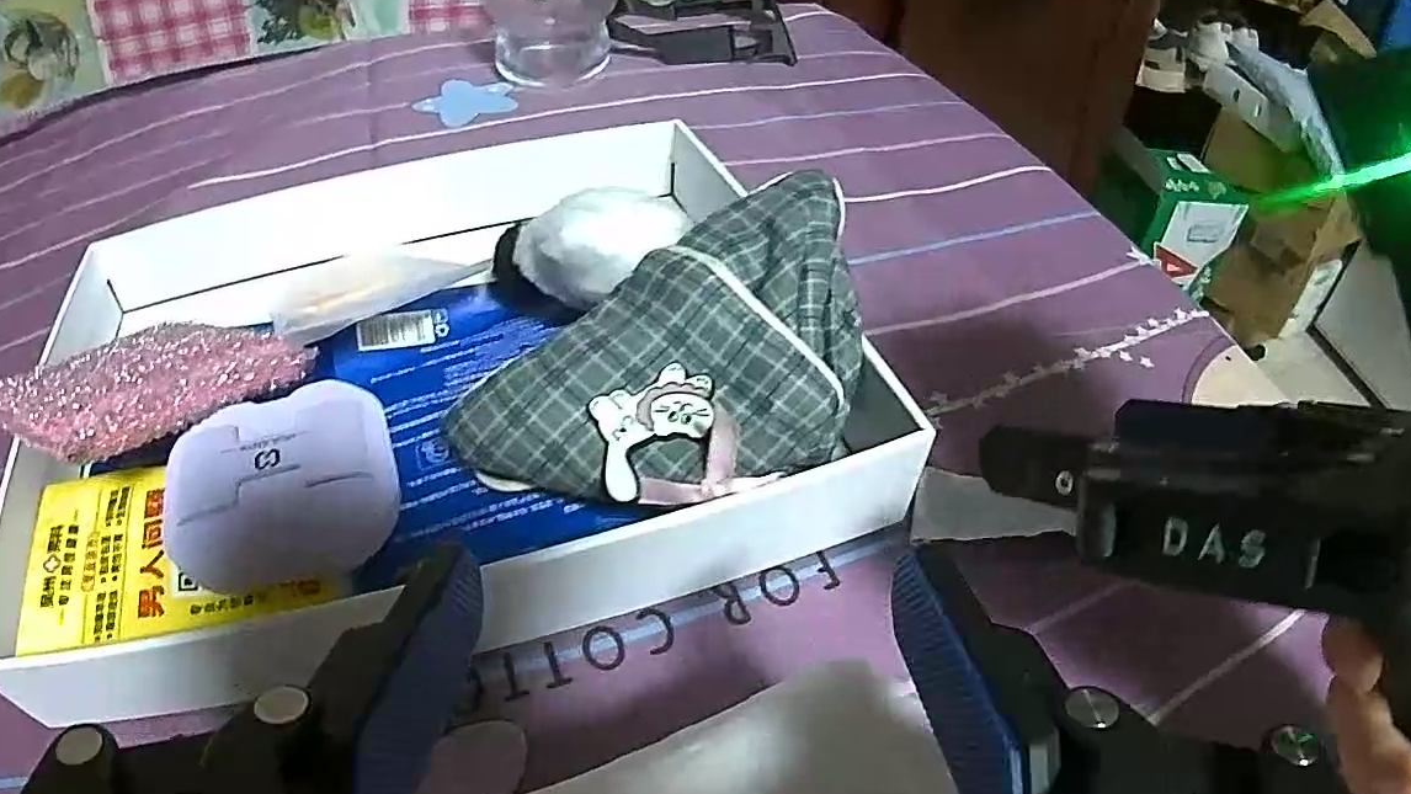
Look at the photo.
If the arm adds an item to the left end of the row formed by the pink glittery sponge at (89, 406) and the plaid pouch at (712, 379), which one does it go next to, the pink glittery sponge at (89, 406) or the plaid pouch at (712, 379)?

the pink glittery sponge

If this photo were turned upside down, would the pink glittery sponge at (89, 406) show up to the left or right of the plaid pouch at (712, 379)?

right

